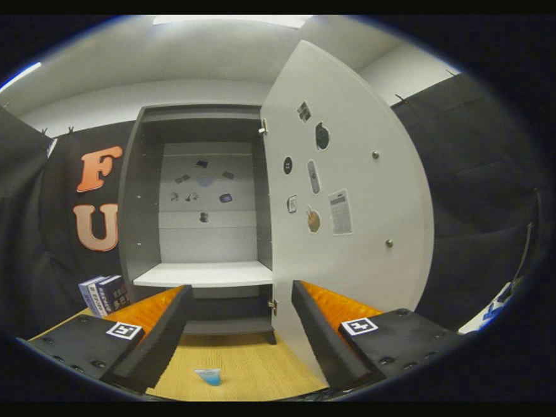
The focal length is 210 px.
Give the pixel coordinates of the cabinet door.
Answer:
(370, 189)

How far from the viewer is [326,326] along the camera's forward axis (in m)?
0.09

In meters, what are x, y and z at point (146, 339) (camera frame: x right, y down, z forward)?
(-0.055, 0.068, 0.061)

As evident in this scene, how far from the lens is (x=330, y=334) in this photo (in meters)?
0.08

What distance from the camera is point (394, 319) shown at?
0.08 metres

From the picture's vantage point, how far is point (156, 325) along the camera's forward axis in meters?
0.07

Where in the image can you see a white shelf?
[206,273]

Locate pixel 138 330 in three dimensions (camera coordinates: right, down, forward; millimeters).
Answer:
(-59, 63, 61)

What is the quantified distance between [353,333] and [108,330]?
110 millimetres

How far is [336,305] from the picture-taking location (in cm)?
11.0

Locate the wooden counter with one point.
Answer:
(249, 359)

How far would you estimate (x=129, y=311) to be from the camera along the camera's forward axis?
0.268 ft

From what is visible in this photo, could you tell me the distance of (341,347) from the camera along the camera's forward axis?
67 millimetres

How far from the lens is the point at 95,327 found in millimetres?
50
